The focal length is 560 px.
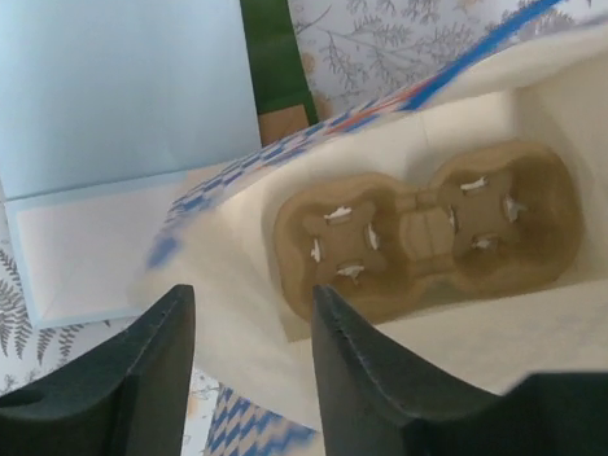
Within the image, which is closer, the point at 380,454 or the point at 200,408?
the point at 380,454

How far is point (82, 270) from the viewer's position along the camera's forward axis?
0.43m

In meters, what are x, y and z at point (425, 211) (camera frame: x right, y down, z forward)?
(0.084, -0.011, 0.398)

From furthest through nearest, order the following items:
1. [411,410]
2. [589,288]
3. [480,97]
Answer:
[480,97] → [589,288] → [411,410]

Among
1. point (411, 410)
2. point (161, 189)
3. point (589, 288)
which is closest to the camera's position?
point (411, 410)

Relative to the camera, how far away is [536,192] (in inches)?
16.62

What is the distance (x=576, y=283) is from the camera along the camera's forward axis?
39.8 cm

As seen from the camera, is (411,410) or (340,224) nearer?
(411,410)

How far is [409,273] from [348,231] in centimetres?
6.0

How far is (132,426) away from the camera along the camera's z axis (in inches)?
3.06

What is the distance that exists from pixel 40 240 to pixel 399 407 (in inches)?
16.55

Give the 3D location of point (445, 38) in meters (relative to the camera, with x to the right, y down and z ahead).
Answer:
(0.114, -0.155, 0.461)

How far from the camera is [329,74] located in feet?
1.51

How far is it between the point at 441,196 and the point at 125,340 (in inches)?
13.81

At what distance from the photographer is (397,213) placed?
403 millimetres

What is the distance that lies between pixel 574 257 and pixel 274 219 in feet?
0.71

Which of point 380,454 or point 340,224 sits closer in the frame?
point 380,454

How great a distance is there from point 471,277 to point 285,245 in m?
0.14

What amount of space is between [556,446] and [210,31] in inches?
15.97

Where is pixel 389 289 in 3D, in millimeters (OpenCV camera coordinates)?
(62, 45, 419)

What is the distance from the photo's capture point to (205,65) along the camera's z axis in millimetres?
407

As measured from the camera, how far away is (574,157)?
404 millimetres

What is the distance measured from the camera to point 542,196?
41.9 cm
